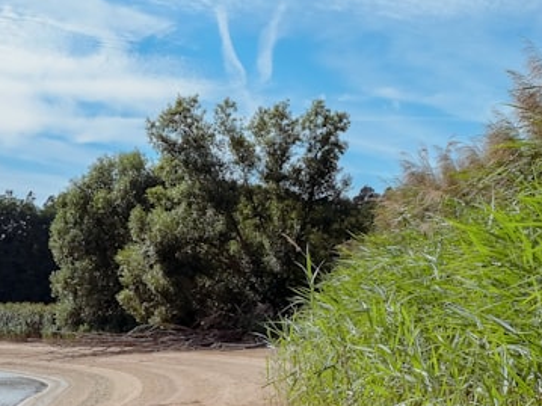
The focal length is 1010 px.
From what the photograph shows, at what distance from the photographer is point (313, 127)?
1204 inches

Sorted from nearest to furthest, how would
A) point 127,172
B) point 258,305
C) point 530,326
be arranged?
point 530,326
point 258,305
point 127,172

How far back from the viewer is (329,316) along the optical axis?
6.71 meters

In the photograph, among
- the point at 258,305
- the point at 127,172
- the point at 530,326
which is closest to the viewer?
the point at 530,326

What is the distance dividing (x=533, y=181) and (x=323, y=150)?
2512cm

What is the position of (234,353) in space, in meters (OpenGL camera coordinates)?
(-0.93, -3.94, -26.19)

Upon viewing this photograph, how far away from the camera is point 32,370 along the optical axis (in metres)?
27.6

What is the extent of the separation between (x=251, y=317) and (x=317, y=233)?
319 cm

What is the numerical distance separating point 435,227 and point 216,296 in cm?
2341

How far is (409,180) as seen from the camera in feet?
33.5

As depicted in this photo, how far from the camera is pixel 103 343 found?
1283 inches

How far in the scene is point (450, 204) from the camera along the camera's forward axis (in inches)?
272

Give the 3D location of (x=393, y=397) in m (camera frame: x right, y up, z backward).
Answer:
(0.61, -0.97, -4.95)

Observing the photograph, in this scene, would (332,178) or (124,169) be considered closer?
(332,178)

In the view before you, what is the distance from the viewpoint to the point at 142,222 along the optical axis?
32.3 m

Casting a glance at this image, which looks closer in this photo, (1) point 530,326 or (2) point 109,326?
(1) point 530,326

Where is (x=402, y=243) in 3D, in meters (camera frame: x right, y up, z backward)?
(0.97, -0.30, -7.38)

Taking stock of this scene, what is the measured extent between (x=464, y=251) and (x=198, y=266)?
25.6m

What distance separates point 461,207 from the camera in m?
6.35

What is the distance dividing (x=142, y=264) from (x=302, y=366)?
80.0 feet

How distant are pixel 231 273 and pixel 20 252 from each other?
53913 mm

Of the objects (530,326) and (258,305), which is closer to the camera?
(530,326)

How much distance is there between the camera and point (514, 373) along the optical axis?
3.68 m
